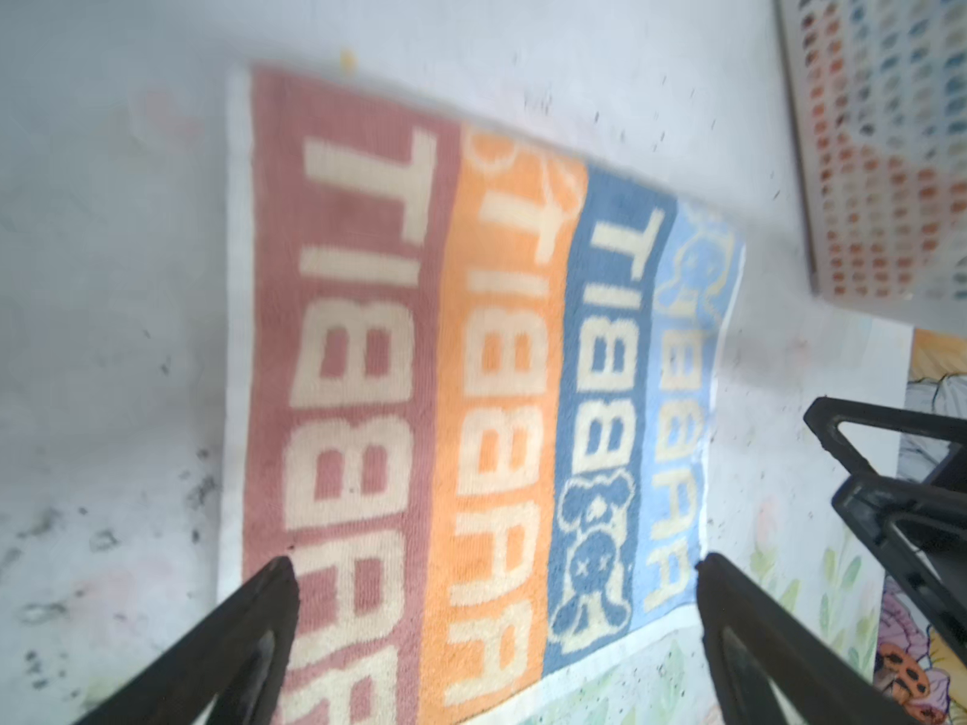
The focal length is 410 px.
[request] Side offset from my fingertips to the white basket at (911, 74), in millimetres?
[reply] 239 mm to the right
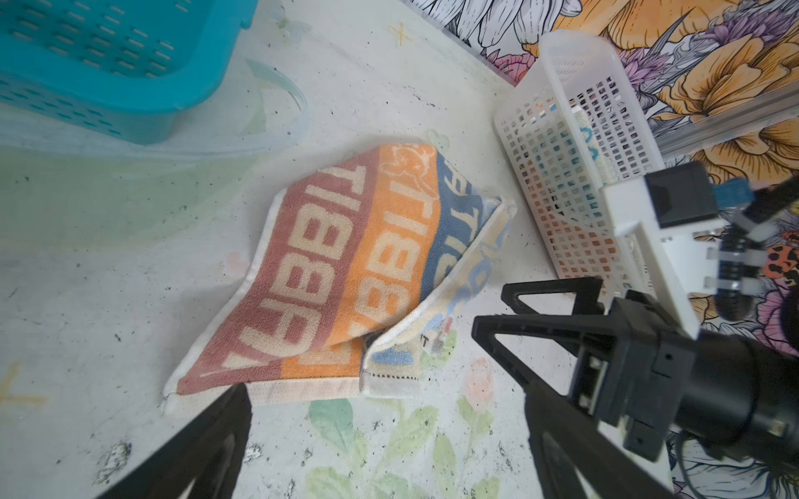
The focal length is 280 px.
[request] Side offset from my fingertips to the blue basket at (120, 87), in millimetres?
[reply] 95 mm to the left
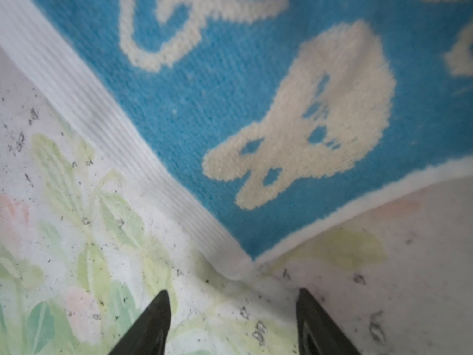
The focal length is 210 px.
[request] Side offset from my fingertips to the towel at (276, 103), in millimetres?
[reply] 16 mm to the right
